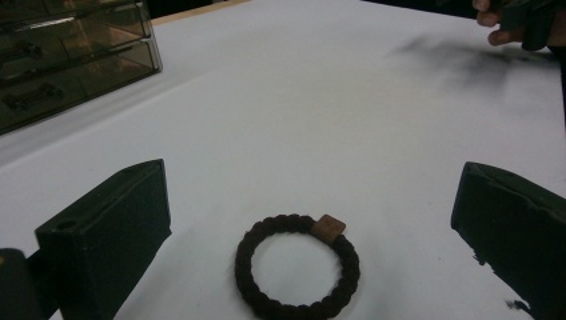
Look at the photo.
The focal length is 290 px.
(1) Width of the small brown tag please.
Solution: 1.3 cm
